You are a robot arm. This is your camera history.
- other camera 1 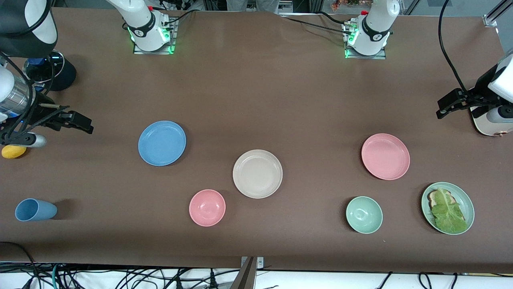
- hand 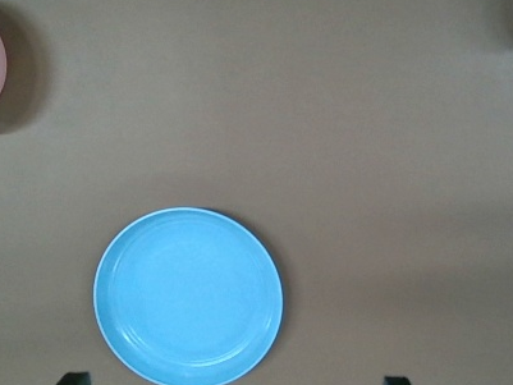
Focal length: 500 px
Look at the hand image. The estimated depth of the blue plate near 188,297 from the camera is 53.8 cm.
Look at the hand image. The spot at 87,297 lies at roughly 54.9 cm from the camera.
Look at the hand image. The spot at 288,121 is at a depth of 51.1 cm.
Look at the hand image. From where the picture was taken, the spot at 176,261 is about 53.4 cm away.
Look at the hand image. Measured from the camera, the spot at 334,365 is 53.9 cm away.
